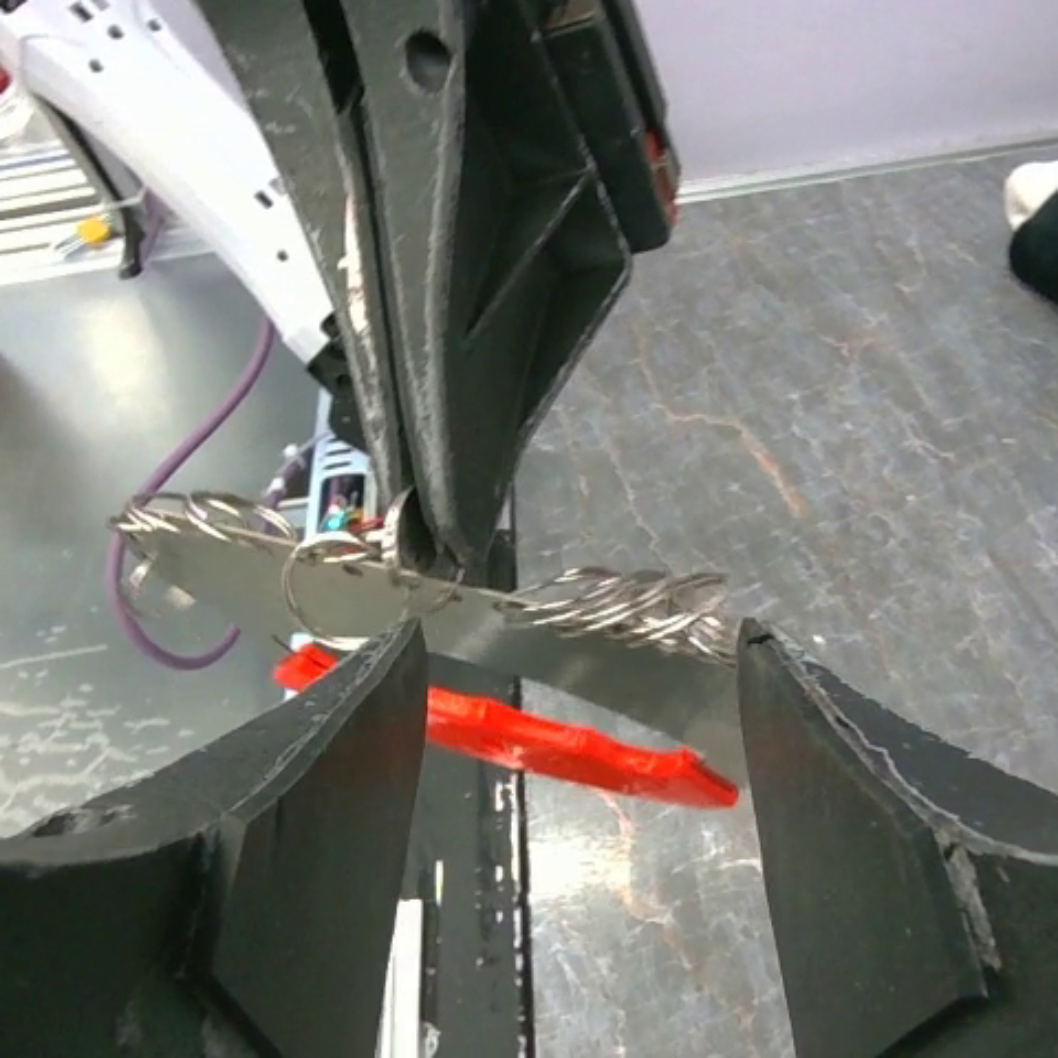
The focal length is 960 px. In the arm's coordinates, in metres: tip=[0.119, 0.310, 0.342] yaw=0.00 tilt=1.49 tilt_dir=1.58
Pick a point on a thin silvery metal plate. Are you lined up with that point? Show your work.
Thin silvery metal plate: at (662, 688)
Going straight down, the gripper lands at: (592, 685)
Error right in the picture ~ 0.012 m
Error up in the picture ~ -0.001 m
Picture right, in the arm's axes = (cos(yaw), sin(yaw)) = (cos(0.00), sin(0.00)) = (1.000, 0.000)
Picture up, in the arm's axes = (-sin(yaw), cos(yaw)) = (0.000, 1.000)
Move = error right * picture right + error up * picture up = 0.012 * (1.000, 0.000) + (-0.001) * (0.000, 1.000) = (0.012, -0.001) m
Goal = tip + move = (0.119, 0.310) + (0.012, -0.001) = (0.131, 0.309) m
Length of the move = sqrt(0.012**2 + (-0.001)**2) = 0.012 m
Lined up (within 0.02 m)? 0.012 < 0.02, so yes
